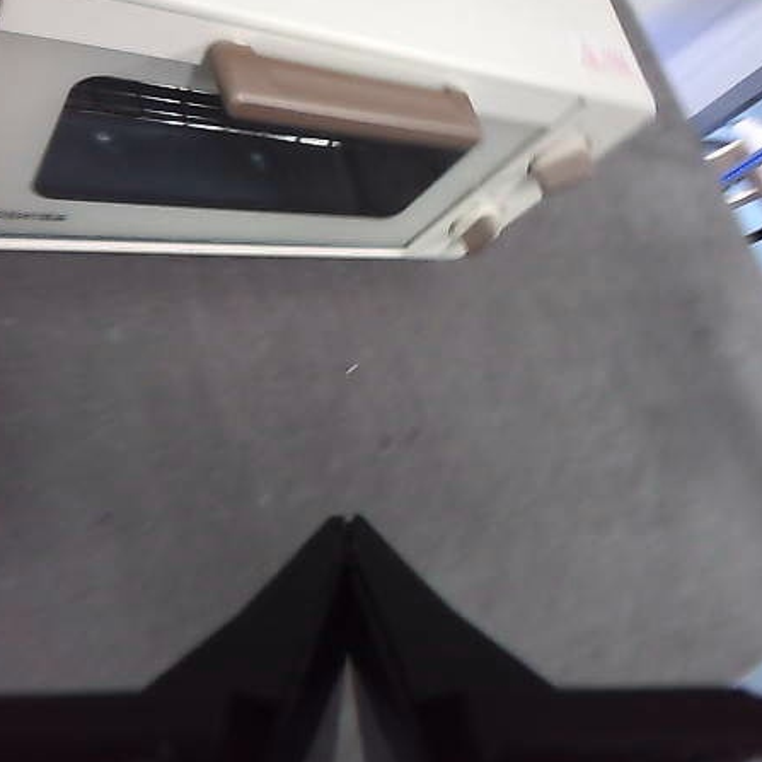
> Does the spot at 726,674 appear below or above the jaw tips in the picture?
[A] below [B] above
A
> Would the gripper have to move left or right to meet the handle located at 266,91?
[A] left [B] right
A
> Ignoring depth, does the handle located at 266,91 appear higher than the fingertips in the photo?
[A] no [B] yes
B
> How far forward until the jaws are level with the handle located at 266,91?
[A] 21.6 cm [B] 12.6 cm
A
